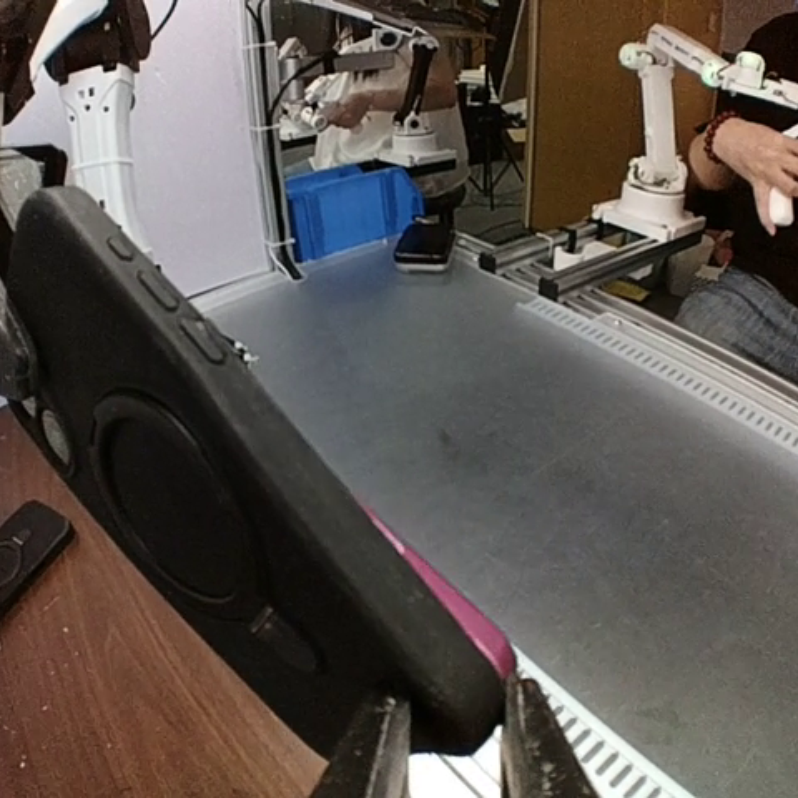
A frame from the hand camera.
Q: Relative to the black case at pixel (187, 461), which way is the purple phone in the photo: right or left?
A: right
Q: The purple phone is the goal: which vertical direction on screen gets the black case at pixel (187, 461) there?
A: down
